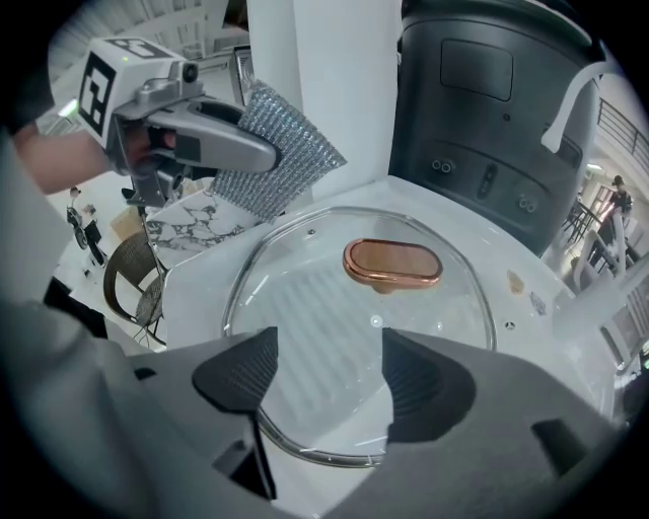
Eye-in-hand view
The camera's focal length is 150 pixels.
the depth at the cloth near x=296, y=156?
0.112 meters.
I'd like to know how much farther point x=313, y=335 is than point x=270, y=350 from where the camera is.
0.072 meters.
Guess how far point x=247, y=305 is from the lens.
0.165 meters.
What's the z-distance of point x=293, y=315 from the camera?
0.171 meters.
Can you tell how much farther the camera is from point x=342, y=374 than from point x=194, y=178?
0.032 meters.
Distance of point x=305, y=201 from the lens?
0.319 meters.
Find the distance between point x=342, y=374 and the cloth near x=296, y=156.
0.211 meters.
